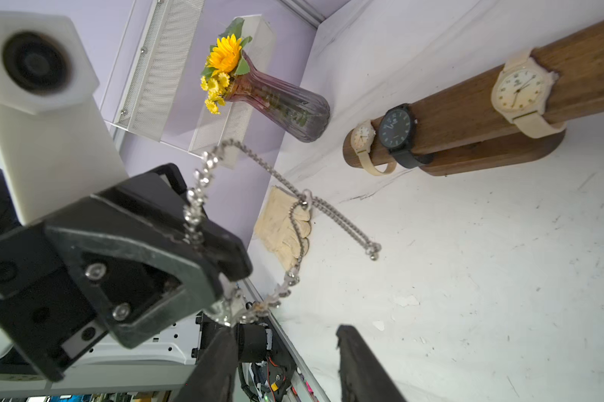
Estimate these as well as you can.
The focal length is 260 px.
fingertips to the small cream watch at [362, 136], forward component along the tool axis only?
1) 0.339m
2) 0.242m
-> 2
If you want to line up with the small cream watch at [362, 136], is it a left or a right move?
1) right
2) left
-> 1
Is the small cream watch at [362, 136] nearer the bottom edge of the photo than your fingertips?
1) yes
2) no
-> 2
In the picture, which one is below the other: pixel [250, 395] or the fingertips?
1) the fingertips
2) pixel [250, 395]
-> 2
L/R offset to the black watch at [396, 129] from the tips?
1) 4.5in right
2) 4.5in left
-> 1
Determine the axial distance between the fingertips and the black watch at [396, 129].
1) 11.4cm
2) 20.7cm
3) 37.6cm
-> 2
